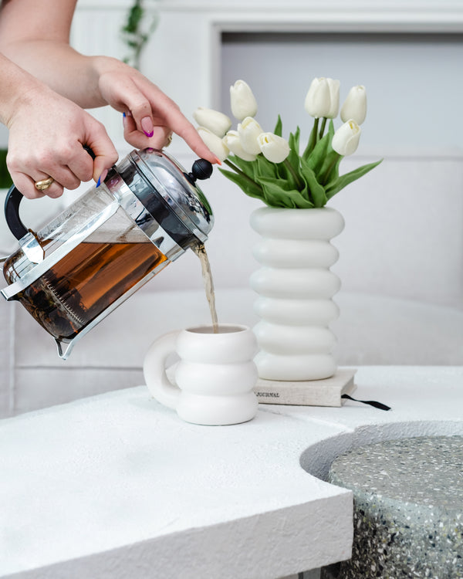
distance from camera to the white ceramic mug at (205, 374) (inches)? 47.2 in
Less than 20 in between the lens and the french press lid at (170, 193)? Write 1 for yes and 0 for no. 0
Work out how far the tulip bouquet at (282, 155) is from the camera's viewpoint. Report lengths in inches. 50.0 in
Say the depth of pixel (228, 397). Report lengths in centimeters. 120.6 cm
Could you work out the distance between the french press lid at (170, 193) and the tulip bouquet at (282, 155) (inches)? 6.9 in
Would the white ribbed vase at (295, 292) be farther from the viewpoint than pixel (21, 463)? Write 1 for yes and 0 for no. 1
